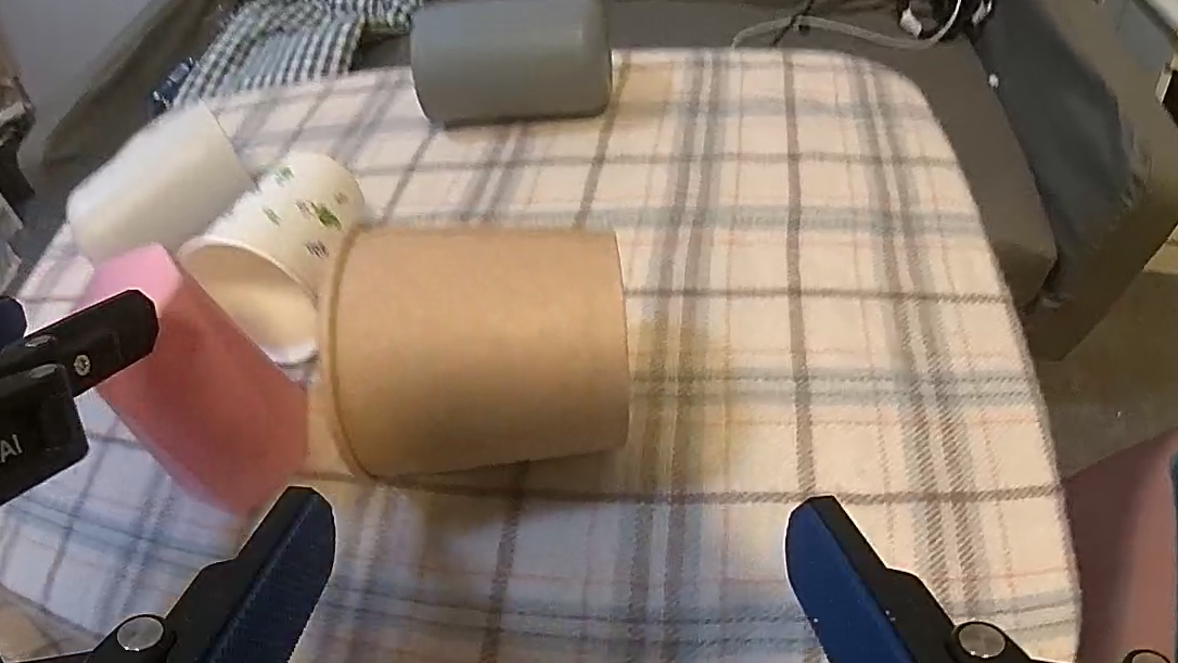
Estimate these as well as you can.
With x set to the pink cup at pixel x=210, y=409's center column, would img[:, x:] contain the brown paper cup at pixel x=469, y=345's center?
[A] yes
[B] no
Answer:
[A] yes
Going sideways from the left border of the picture to the brown paper cup at pixel x=469, y=345, would the path cross the pink cup at pixel x=210, y=409's horizontal position?
[A] yes
[B] no
Answer:
[A] yes
